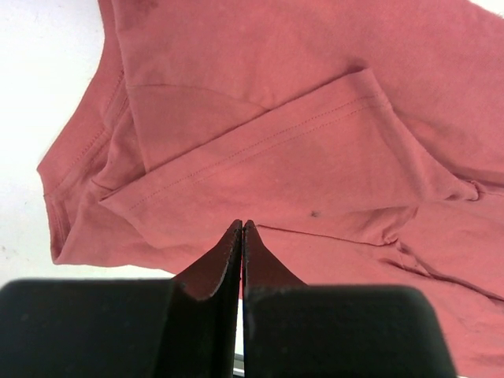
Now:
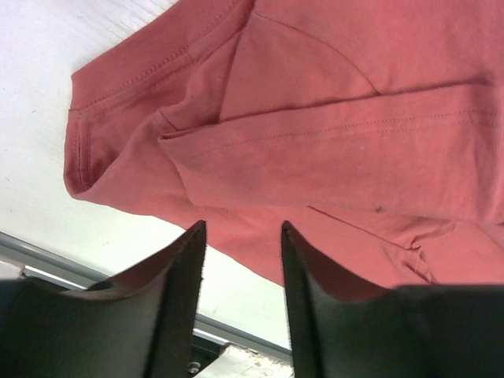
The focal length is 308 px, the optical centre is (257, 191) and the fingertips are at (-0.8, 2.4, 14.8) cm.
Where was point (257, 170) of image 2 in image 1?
[189, 206]
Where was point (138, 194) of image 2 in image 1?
[104, 249]
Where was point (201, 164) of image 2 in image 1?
[139, 213]
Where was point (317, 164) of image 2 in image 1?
[238, 187]
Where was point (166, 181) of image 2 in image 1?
[125, 233]
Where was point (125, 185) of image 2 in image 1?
[88, 244]
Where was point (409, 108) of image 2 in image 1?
[297, 114]
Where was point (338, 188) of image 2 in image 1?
[263, 204]
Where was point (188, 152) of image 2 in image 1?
[125, 205]
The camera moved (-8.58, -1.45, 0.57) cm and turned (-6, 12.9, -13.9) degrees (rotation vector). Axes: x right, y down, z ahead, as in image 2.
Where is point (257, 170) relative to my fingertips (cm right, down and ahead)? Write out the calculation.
Same point in image 1: (189, 206)
Lens distortion: small
With the camera's turn undone = (189, 206) rotated by (6, -12.9, 13.9) degrees = (114, 147)
Disparity in x = 114 - 257 = -143 px
Pixels from centre = 114 - 257 = -143 px
Depth = (focal length · move right - pixels from centre · move ahead) / disparity = (308 · (-8.58) - (-143) · 0.57) / (-143) = (-2642.64 - (-81.51)) / (-143) = -2561.13 / (-143) = 17.9 cm
Right of the camera = (x - centre x) · depth / focal length = (257 - 257) · 17.9 / 308 = 0.0 cm
Down from the camera = (y - centre y) · depth / focal length = (170 - 191) · 17.9 / 308 = -1.2 cm
Offset = (right, down, depth) - fingertips = (0.0, -1.2, 17.9) - (-0.8, 2.4, 14.8) = (0.8, -3.6, 3.1) cm
Between the fingers? no
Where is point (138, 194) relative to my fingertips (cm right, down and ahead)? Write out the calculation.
Same point in image 1: (104, 249)
Lens distortion: small
With the camera's turn undone = (104, 249) rotated by (6, -12.9, 13.9) degrees = (0, 170)
Disparity in x = 0 - 138 = -138 px
Pixels from centre = 0 - 257 = -257 px
Depth = (focal length · move right - pixels from centre · move ahead) / disparity = (308 · (-8.58) - (-257) · 0.57) / (-138) = (-2642.64 - (-146.49)) / (-138) = -2496.15 / (-138) = 18.1 cm
Right of the camera = (x - centre x) · depth / focal length = (138 - 257) · 18.1 / 308 = -7.0 cm
Down from the camera = (y - centre y) · depth / focal length = (194 - 191) · 18.1 / 308 = 0.2 cm
Offset = (right, down, depth) - fingertips = (-7.0, 0.2, 18.1) - (-0.8, 2.4, 14.8) = (-6.2, -2.2, 3.3) cm
Between the fingers? no
